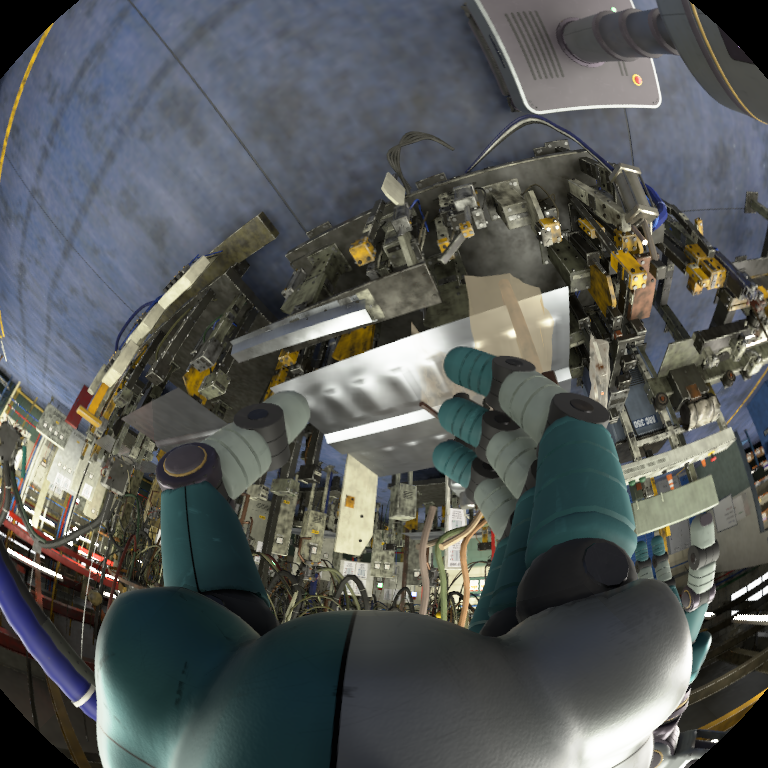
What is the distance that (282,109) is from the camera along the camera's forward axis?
0.82 m

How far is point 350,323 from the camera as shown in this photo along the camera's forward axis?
844 mm

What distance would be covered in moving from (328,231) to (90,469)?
7525 mm

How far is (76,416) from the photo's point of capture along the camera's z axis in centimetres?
269.8

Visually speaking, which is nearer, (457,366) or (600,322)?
(457,366)

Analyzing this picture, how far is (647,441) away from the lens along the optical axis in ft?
3.95

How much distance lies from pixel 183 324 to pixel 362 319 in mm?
957

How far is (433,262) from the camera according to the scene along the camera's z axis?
3.847 ft

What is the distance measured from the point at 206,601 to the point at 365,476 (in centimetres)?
207.0

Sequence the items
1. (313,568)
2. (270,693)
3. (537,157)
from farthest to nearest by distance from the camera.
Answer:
(313,568), (537,157), (270,693)

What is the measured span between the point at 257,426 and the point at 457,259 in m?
1.20

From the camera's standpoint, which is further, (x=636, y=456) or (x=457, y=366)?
(x=636, y=456)

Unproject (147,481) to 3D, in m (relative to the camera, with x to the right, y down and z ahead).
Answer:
(-7.719, 3.182, 7.101)

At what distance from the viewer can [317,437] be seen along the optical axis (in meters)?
1.72

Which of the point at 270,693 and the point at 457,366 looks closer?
the point at 270,693

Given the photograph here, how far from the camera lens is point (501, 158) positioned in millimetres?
955

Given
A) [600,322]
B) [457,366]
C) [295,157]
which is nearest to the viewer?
[457,366]

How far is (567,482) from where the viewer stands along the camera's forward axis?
0.07 m

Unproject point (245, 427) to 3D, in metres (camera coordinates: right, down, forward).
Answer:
(-0.076, 0.024, 0.149)

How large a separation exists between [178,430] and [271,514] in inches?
97.53

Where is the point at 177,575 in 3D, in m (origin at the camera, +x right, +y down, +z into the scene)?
(-0.065, 0.061, 0.063)

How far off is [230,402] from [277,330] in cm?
168.5

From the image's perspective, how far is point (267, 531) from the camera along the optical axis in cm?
333.2
